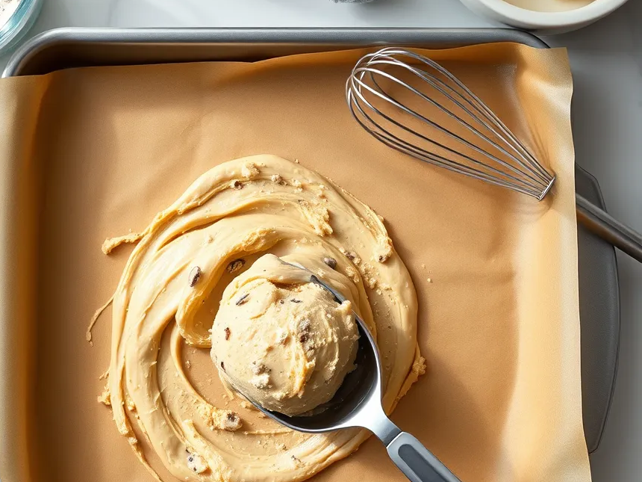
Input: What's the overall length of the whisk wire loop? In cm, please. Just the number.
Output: 10.3
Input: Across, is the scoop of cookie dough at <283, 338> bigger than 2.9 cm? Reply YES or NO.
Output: YES.
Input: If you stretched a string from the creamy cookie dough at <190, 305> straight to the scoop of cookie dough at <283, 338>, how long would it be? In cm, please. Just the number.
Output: 5.4
